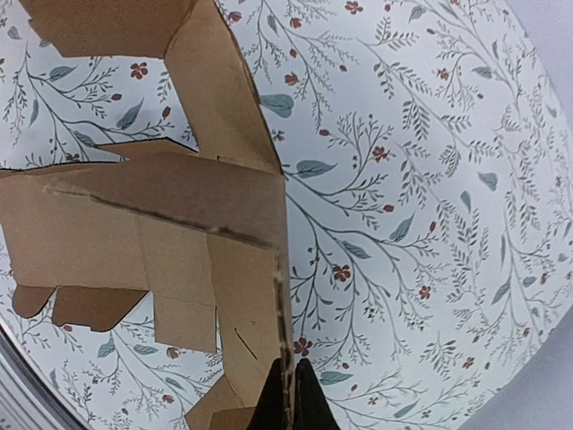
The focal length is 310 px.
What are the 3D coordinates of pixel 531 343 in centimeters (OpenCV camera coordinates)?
(33.5, 17.9, 30.0)

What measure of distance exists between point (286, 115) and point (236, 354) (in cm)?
19.4

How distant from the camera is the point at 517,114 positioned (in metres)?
0.269

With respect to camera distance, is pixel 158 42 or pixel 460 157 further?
pixel 460 157

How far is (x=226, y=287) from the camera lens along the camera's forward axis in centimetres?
20.7

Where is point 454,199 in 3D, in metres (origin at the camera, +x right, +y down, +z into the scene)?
(0.159, -0.013, 0.263)

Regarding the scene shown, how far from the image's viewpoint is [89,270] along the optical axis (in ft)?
0.704

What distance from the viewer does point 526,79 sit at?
0.882 ft

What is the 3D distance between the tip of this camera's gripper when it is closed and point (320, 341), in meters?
0.176

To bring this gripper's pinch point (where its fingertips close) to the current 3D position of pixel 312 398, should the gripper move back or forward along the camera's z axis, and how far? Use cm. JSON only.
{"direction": "back", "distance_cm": 2.5}

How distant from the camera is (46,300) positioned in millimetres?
211

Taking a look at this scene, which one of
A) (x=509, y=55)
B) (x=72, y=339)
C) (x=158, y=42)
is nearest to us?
(x=158, y=42)

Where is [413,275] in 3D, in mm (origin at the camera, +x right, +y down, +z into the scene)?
(116, 58, 263)

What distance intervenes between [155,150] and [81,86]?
0.322ft

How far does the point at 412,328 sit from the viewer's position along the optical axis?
26.8cm

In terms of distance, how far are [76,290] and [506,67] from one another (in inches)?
19.54

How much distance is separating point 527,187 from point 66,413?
23.14 inches

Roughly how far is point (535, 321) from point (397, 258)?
0.849 ft

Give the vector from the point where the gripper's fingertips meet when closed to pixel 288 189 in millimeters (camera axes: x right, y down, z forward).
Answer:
(-1, -71, 148)

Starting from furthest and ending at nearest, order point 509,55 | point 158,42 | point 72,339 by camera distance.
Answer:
1. point 509,55
2. point 72,339
3. point 158,42

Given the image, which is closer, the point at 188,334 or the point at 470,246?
the point at 188,334

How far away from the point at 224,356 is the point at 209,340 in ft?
0.063

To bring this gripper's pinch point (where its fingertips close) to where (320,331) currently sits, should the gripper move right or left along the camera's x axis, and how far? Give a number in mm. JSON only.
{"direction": "right", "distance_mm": 27}

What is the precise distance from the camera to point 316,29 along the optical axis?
0.234 meters

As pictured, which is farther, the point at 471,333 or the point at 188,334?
the point at 471,333

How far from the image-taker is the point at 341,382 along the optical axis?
10.34 inches

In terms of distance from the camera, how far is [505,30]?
26.1cm
